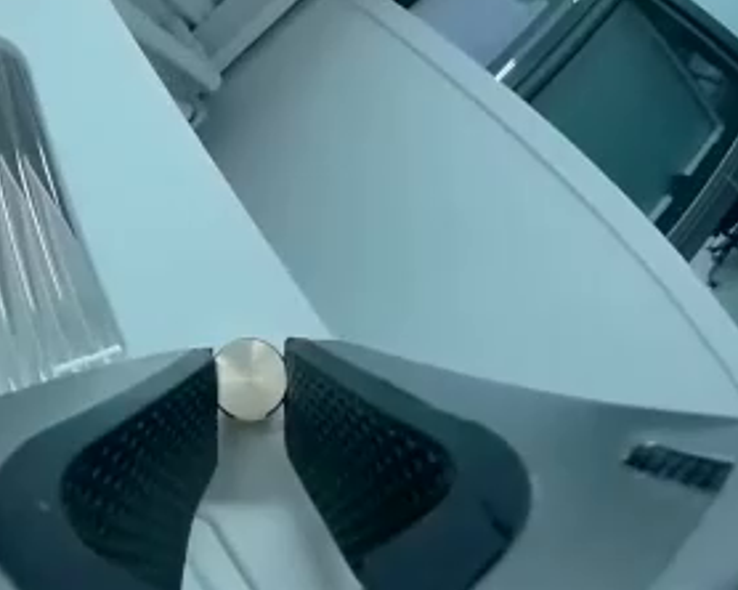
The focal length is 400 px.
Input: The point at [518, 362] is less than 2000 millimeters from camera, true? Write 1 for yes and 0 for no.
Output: 1
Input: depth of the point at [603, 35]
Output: 54.0 inches
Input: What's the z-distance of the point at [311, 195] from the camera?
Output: 50.1 inches
